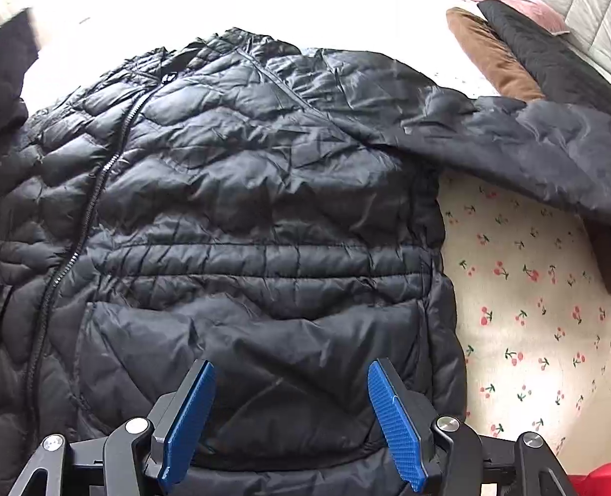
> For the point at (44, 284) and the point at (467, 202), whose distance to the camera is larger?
point at (467, 202)
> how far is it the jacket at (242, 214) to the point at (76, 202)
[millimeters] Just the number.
183
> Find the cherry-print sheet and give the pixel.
(523, 314)
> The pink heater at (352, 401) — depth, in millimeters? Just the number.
Pink heater not visible.
